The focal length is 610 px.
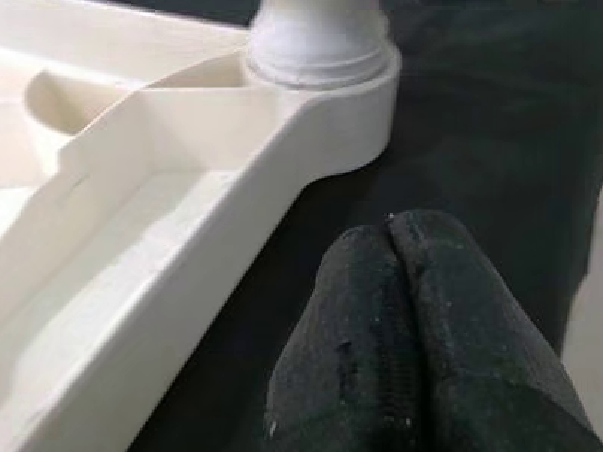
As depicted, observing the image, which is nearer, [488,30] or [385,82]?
[385,82]

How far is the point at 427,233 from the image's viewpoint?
82 millimetres

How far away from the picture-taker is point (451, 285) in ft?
0.232

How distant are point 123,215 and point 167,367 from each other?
0.253 ft

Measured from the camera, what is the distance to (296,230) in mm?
222

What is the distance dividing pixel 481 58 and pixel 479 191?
11.2 centimetres

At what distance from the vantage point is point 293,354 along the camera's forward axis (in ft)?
0.232

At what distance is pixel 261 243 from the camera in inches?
8.01

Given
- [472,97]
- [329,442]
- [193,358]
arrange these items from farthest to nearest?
[472,97]
[193,358]
[329,442]

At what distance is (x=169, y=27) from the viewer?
26.1 cm

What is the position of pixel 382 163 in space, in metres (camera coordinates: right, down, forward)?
(0.034, -0.026, 0.253)

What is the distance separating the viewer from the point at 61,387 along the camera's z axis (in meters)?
0.129

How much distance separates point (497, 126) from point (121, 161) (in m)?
0.164

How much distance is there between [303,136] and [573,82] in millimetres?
166

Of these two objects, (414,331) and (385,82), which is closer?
(414,331)

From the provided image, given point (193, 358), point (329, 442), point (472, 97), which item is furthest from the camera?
point (472, 97)

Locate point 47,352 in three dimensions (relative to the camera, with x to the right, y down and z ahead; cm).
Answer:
(-7.3, 3.6, 18.5)

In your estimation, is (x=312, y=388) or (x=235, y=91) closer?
(x=312, y=388)

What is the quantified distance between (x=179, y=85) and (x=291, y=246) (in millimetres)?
82

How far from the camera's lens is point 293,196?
21.9 centimetres

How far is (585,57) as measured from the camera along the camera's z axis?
31.8cm

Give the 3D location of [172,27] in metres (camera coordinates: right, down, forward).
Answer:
(-0.056, -0.086, 0.261)

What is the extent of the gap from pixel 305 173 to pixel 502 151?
0.306ft
